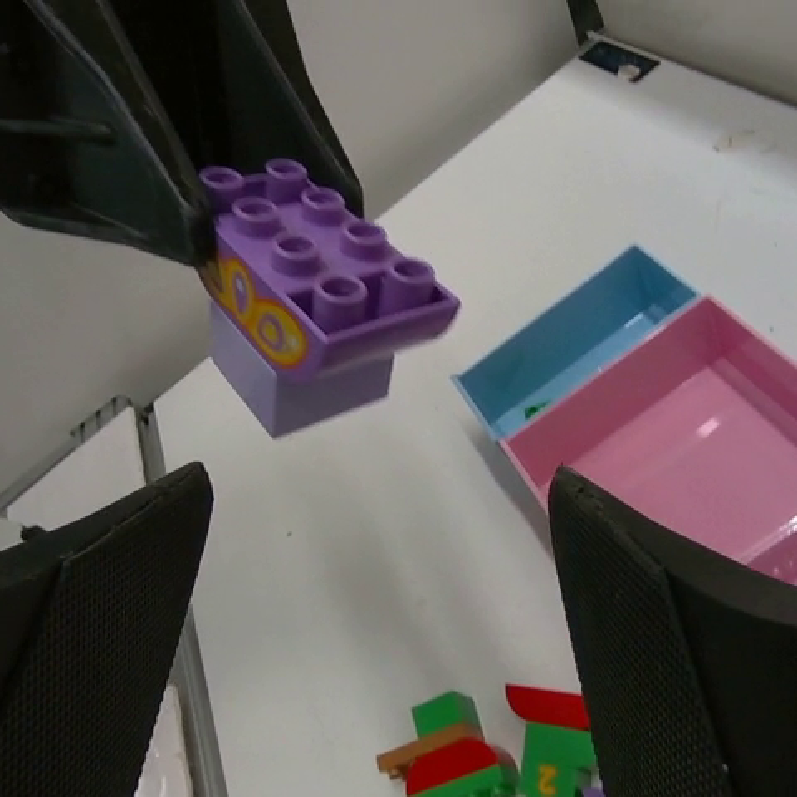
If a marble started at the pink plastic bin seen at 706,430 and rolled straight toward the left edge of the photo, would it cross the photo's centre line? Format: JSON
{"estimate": "yes"}
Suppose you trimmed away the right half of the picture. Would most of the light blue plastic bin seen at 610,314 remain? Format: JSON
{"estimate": "no"}
